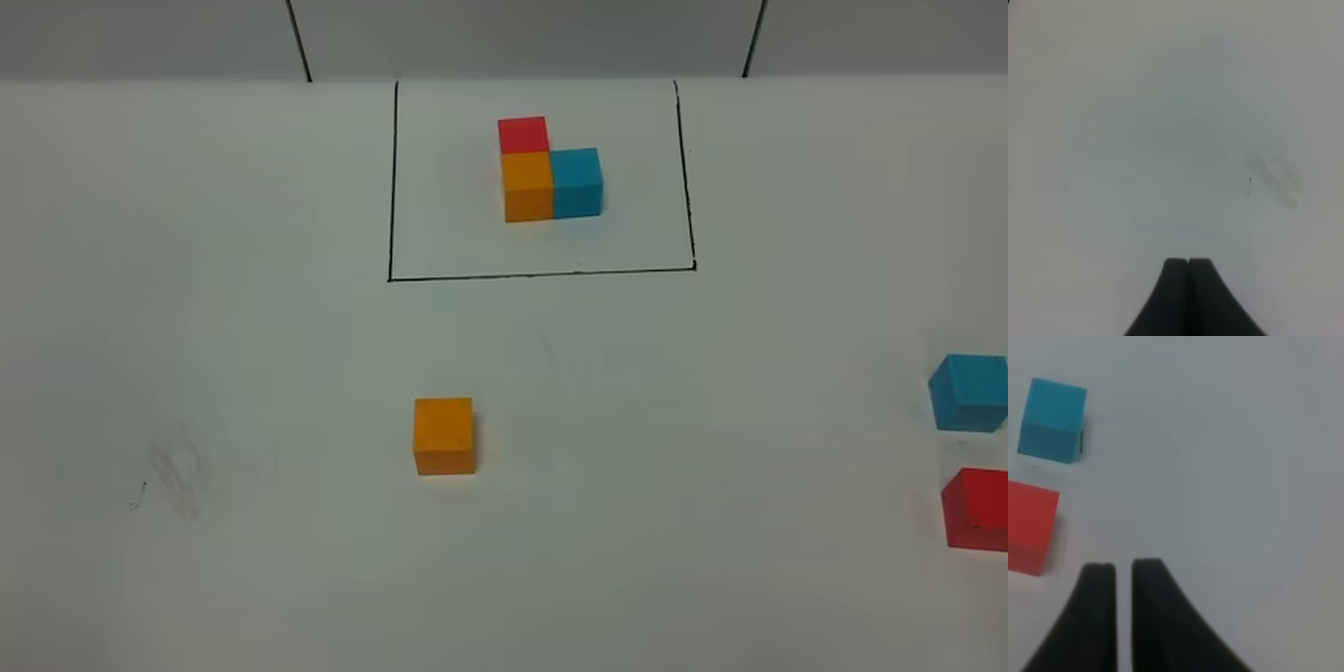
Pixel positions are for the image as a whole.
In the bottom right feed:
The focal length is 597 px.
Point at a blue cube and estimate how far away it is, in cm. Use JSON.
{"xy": [1052, 420], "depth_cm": 41.1}
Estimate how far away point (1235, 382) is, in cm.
52.7
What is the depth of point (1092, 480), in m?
0.435
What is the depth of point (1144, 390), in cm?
50.1
